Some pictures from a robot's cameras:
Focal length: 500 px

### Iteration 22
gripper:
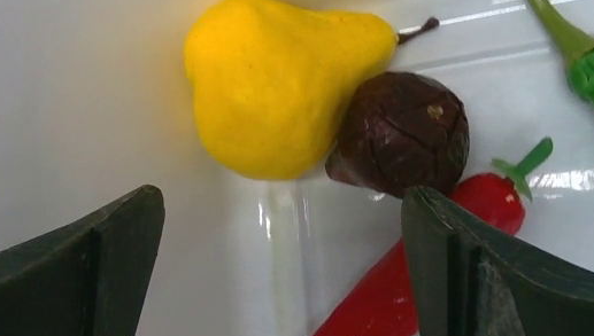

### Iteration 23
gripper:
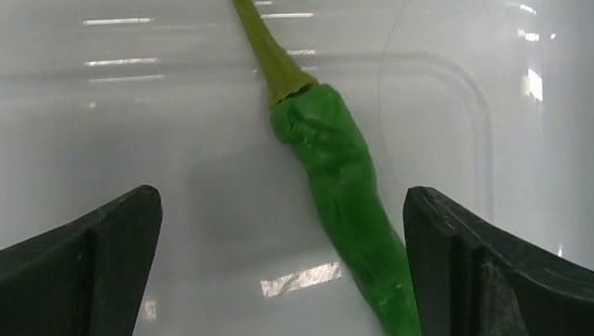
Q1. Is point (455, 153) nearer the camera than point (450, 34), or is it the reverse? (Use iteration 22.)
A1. point (455, 153)

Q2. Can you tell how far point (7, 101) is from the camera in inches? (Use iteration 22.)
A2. approximately 5.4 inches

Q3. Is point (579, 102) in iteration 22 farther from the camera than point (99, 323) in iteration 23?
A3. yes

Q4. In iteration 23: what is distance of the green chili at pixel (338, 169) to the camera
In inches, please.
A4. approximately 6.1 inches

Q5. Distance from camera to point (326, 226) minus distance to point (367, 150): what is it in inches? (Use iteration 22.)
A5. approximately 2.0 inches

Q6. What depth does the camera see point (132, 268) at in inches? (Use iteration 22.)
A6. approximately 4.9 inches

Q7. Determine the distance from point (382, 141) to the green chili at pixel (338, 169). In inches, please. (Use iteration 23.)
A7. approximately 1.1 inches

